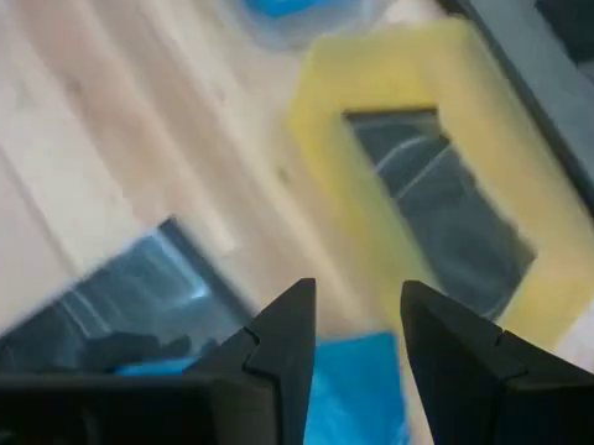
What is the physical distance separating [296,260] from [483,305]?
16.4 cm

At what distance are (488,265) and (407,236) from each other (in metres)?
0.085

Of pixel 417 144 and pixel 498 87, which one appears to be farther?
pixel 498 87

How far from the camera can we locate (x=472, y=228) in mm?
348

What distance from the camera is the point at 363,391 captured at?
259 millimetres

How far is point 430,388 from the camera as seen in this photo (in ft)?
0.271

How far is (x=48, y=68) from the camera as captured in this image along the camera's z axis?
0.857 feet

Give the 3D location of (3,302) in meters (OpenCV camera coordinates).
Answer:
(-0.150, 0.041, 0.214)

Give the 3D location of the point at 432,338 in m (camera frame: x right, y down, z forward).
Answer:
(0.028, 0.024, 0.081)

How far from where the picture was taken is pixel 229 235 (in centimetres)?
27.1

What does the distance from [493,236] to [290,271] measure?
198 millimetres

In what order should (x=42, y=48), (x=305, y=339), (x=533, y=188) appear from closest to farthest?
(x=305, y=339), (x=42, y=48), (x=533, y=188)

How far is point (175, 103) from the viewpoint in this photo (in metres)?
0.286

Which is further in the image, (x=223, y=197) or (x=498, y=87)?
(x=498, y=87)

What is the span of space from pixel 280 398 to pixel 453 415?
0.034 m

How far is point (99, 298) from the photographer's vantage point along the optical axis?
230 mm

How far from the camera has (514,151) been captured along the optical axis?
406 millimetres

